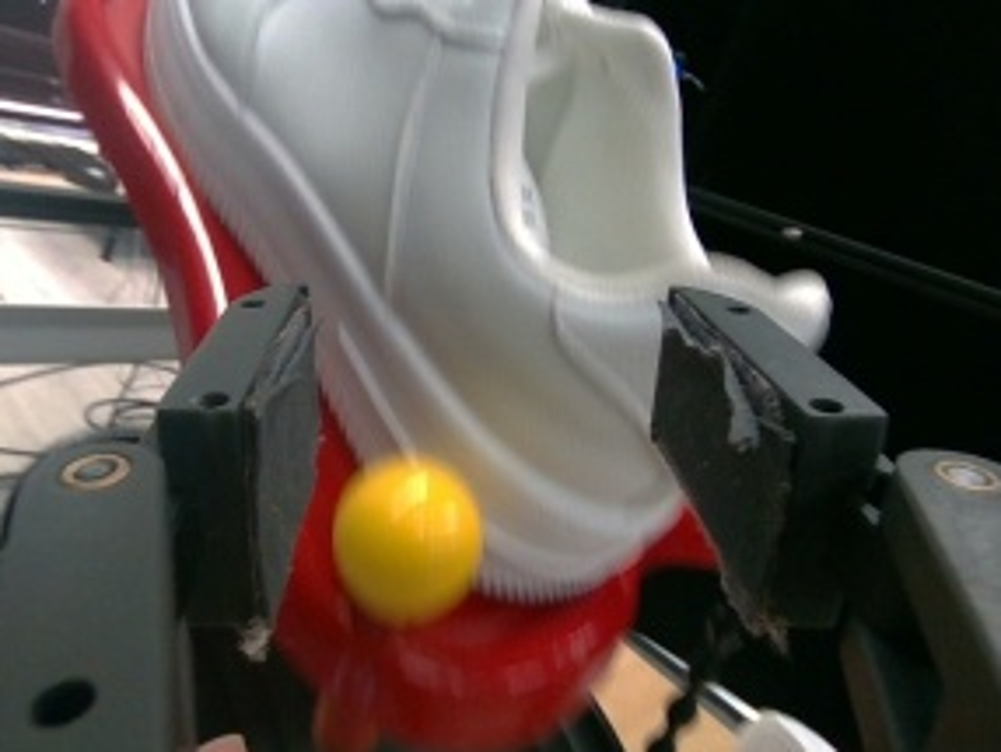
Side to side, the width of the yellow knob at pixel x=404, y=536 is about 1.2 inches.
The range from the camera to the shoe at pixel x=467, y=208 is 6.9 inches.
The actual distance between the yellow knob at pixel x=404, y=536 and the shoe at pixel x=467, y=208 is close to 3.0 inches.
